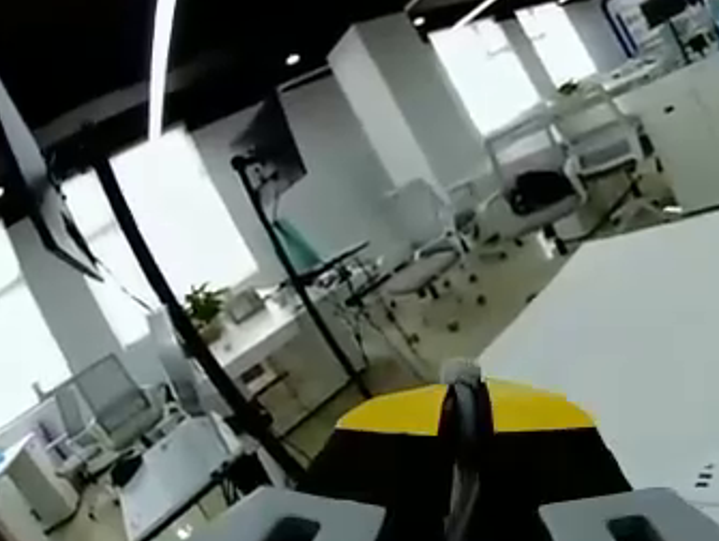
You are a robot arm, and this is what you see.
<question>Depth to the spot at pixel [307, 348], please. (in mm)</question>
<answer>3178 mm</answer>
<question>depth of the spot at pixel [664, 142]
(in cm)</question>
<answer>211.8 cm</answer>
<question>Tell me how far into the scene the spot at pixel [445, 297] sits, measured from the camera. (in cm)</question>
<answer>381.5 cm</answer>
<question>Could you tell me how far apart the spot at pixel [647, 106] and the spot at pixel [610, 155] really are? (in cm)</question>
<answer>40.3 cm</answer>
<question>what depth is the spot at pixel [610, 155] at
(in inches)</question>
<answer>95.3 in</answer>
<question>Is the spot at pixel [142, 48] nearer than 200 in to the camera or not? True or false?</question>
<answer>true</answer>
